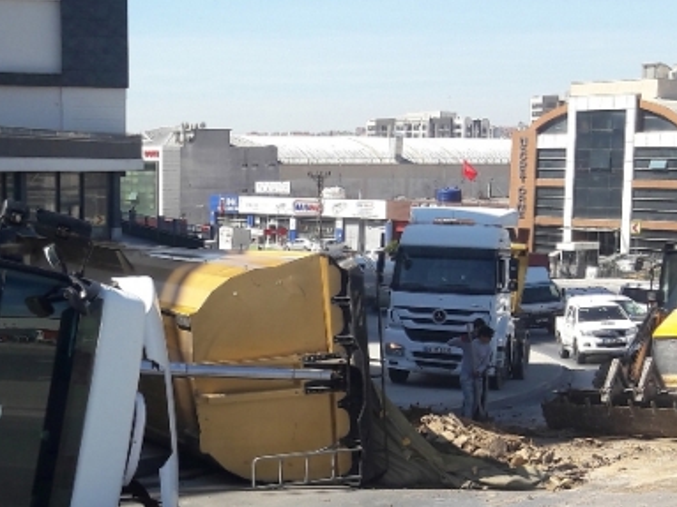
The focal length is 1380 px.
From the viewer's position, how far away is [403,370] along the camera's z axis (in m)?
24.7

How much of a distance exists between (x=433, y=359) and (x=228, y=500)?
12758mm

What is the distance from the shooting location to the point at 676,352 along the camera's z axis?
1847 cm

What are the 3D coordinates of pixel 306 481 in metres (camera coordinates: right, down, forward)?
(-0.29, 2.10, 12.62)

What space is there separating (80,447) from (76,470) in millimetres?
175

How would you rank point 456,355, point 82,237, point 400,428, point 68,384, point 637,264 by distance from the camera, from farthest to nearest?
point 637,264, point 456,355, point 400,428, point 82,237, point 68,384

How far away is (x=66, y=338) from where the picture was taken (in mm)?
9074

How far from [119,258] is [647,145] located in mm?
64949

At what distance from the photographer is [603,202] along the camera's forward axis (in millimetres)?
79310

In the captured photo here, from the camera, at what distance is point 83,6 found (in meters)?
42.9

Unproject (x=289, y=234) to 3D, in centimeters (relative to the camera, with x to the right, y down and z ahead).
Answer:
(-269, -105, 7477)

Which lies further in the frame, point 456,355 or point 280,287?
point 456,355

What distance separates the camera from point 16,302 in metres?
8.86

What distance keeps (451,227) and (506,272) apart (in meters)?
1.35

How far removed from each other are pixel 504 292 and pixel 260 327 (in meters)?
13.1

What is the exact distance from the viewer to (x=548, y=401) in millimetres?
17661

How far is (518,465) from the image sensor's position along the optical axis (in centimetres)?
1394

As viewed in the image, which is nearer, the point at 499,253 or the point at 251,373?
the point at 251,373

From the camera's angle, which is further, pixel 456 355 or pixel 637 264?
pixel 637 264

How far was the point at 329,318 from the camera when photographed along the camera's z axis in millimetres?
12608

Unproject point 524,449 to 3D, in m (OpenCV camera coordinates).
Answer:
(1.99, 2.11, 14.77)

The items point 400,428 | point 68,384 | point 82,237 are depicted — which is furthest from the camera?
point 400,428

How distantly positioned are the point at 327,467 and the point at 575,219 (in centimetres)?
6944
